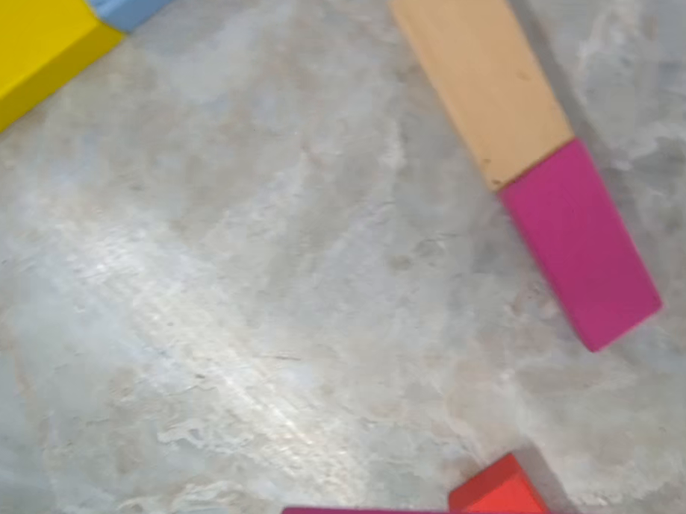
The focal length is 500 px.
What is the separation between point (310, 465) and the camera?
190mm

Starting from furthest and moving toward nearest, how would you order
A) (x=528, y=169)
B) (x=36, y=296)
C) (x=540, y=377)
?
(x=36, y=296) → (x=540, y=377) → (x=528, y=169)

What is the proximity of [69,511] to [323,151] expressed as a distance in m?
0.153

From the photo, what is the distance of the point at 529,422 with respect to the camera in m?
0.175

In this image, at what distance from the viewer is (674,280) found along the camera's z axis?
161 millimetres

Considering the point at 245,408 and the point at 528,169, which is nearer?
the point at 528,169

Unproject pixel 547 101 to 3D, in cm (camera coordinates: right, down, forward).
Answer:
(6.3, -4.5, 14.8)

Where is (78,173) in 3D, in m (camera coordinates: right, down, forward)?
(-0.080, -0.024, 0.186)

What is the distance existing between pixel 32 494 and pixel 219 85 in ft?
0.496

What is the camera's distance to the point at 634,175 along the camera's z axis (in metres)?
0.159

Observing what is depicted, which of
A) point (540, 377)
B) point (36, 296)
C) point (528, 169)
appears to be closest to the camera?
point (528, 169)

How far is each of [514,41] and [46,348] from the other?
0.591 ft

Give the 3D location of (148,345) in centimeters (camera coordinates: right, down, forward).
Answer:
(-6.3, 2.9, 19.1)

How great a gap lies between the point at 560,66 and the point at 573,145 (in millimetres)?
29

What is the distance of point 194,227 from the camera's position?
183 millimetres

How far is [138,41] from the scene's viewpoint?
0.584ft

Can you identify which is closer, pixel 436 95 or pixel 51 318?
pixel 436 95

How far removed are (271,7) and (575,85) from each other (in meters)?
0.099

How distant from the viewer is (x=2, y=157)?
0.189 meters

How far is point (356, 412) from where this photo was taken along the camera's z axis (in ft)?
0.605

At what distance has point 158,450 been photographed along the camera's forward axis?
0.196 meters

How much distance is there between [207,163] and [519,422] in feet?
0.450

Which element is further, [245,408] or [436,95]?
[245,408]
